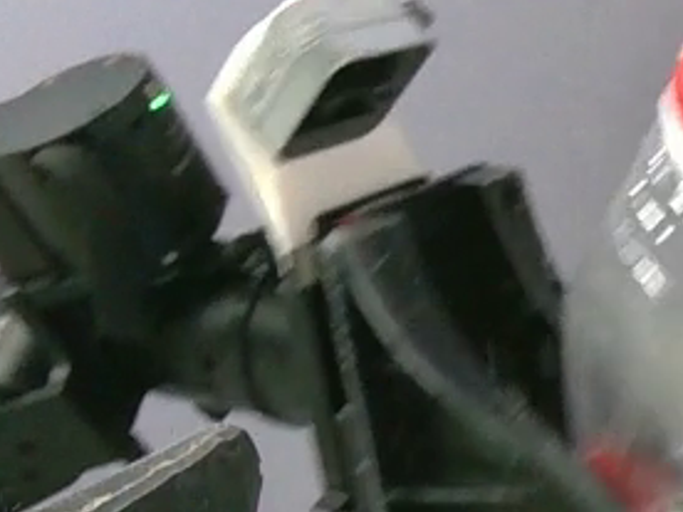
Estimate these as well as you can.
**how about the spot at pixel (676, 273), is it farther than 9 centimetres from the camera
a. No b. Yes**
b

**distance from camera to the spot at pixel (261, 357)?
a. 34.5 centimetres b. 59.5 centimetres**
a

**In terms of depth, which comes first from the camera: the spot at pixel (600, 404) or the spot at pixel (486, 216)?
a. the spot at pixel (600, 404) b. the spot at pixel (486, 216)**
a

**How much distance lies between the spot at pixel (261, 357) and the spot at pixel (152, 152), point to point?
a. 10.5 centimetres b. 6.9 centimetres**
b

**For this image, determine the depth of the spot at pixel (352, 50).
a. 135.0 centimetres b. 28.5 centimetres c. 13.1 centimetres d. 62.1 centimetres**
b

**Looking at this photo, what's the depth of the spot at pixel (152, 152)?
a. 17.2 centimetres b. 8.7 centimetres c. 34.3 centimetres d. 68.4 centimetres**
c

